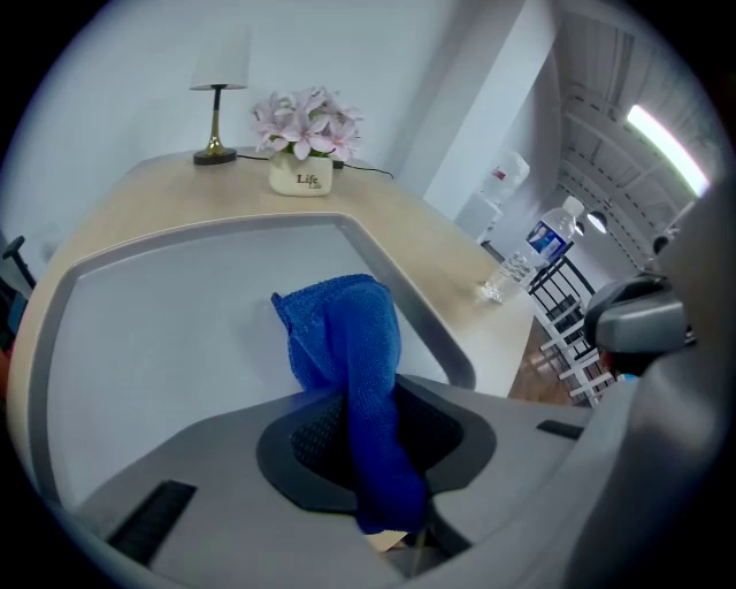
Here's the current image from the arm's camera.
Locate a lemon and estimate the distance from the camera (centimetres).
I can't tell, because I don't see any lemon.

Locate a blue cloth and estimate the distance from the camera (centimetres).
x=344, y=335, 9.9 cm

